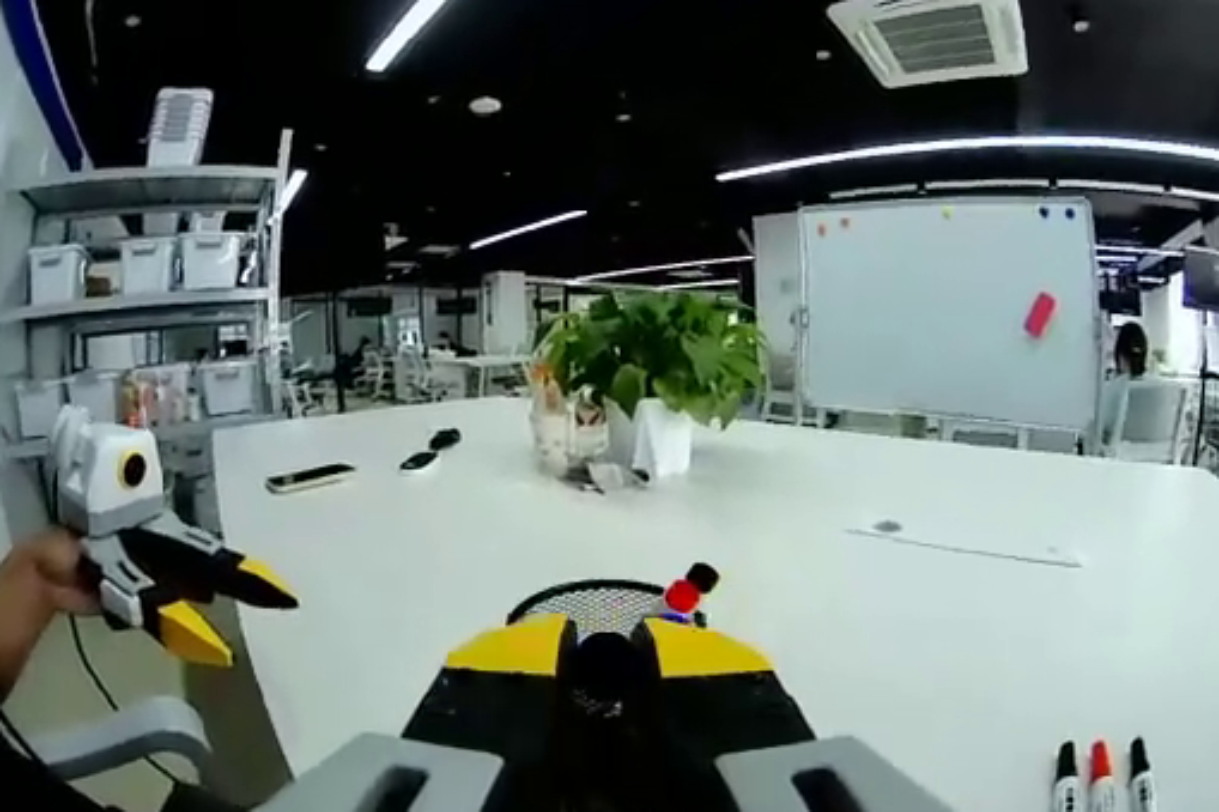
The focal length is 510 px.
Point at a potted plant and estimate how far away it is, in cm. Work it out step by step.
Pixel: (669, 360)
Opposite edges: (609, 297), (708, 420)
Span in pixels = √((708 - 609)² + (420 - 297)²) = 158 px
Physical span ≈ 24.5 cm
Distance = focal length · physical span / span in pixels = 510 · 24.5 / 158 = 79.1 cm
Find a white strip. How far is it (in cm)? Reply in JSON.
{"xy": [561, 216], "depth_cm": 540.0}
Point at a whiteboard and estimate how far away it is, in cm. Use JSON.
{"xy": [923, 288], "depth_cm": 111.4}
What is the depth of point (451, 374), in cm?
590.7
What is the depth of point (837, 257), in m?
1.29
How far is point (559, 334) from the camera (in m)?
0.85
